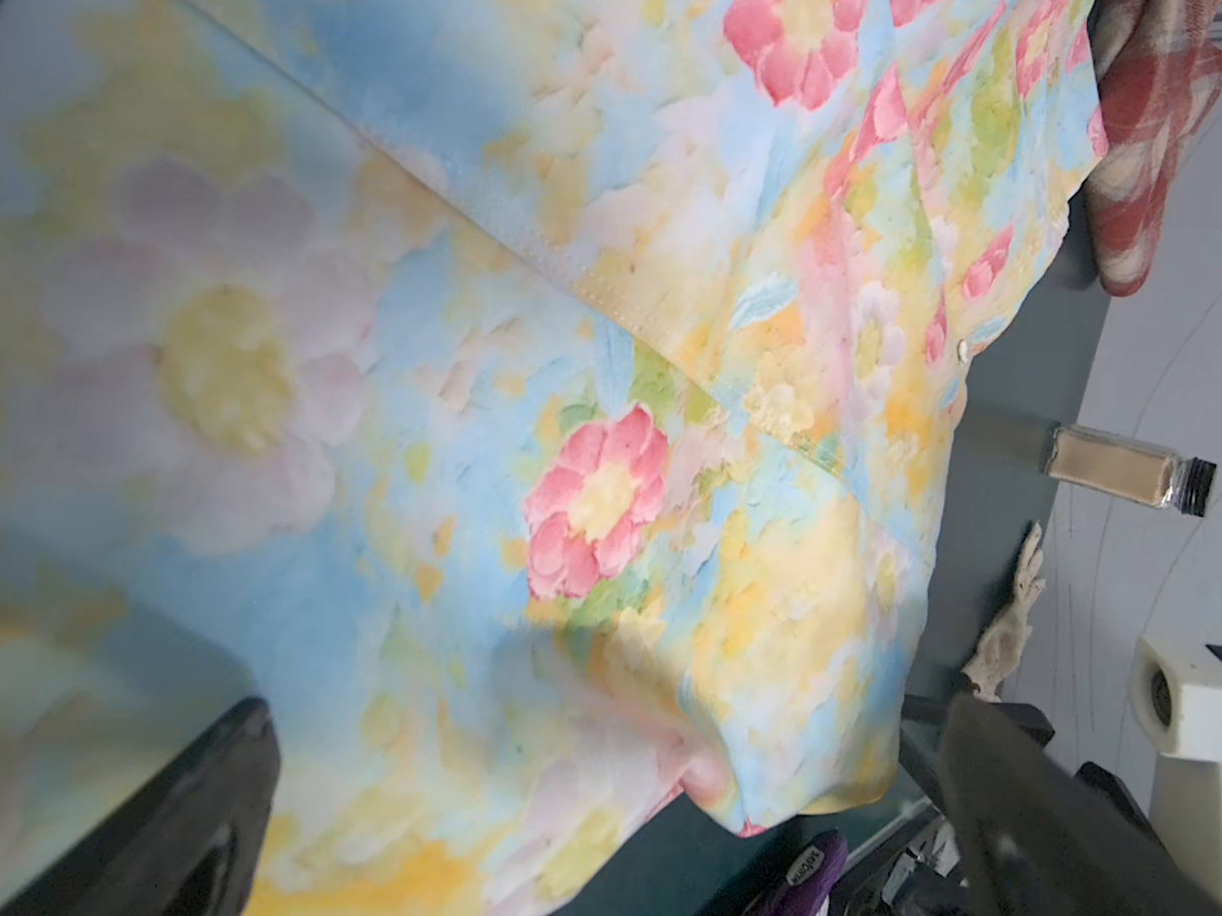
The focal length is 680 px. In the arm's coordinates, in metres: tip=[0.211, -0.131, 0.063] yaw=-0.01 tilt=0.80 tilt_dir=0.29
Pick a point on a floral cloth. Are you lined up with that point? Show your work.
Floral cloth: at (499, 169)
Where the gripper would land, going straight down: (412, 597)
Error right in the picture: about 0.019 m
Error up in the picture: about 0.073 m
Picture right, in the arm's axes = (cos(yaw), sin(yaw)) = (cos(-0.01), sin(-0.01)) = (1.000, -0.010)
Picture up, in the arm's axes = (-sin(yaw), cos(yaw)) = (0.010, 1.000)
Move = error right * picture right + error up * picture up = 0.019 * (1.000, -0.010) + 0.073 * (0.010, 1.000) = (0.020, 0.073) m
New position = tip + move = (0.211, -0.131) + (0.020, 0.073) = (0.231, -0.058) m
Distance to move = sqrt(0.020^2 + 0.073^2) = 0.076 m
Lined up (within 0.02 m)? 0.076 >= 0.02, so no
